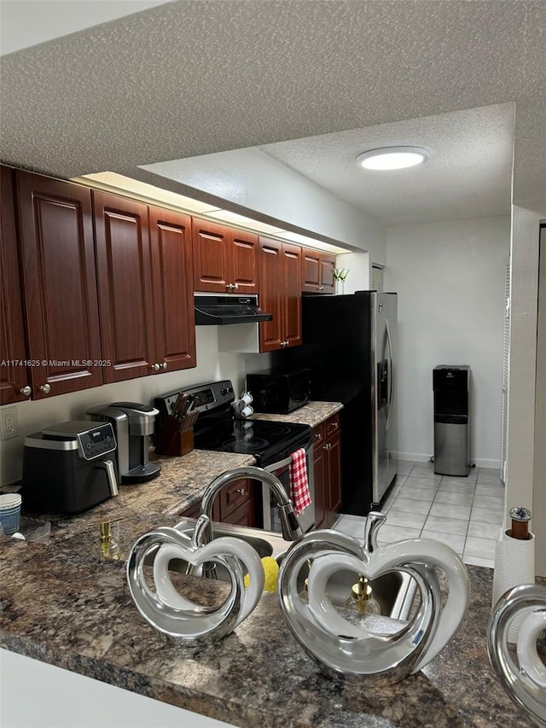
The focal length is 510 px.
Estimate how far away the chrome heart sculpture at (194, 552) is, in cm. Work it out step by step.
Edge pixels: (126, 579), (264, 579)
True size ≈ 22.1 cm
Size in pixels = 264 - 126 = 138 px
Distance = focal length * true size / size in pixels = 510 * 22.1 / 138 = 81.7 cm
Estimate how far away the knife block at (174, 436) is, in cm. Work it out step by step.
Edge pixels: (169, 415), (169, 456)
True size ≈ 21.4 cm
Size in pixels = 456 - 415 = 41 px
Distance = focal length * true size / size in pixels = 510 * 21.4 / 41 = 266.2 cm
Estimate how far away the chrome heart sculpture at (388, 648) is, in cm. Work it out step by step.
Edge pixels: (279, 596), (469, 596)
True size ≈ 26.3 cm
Size in pixels = 469 - 279 = 190 px
Distance = focal length * true size / size in pixels = 510 * 26.3 / 190 = 70.6 cm
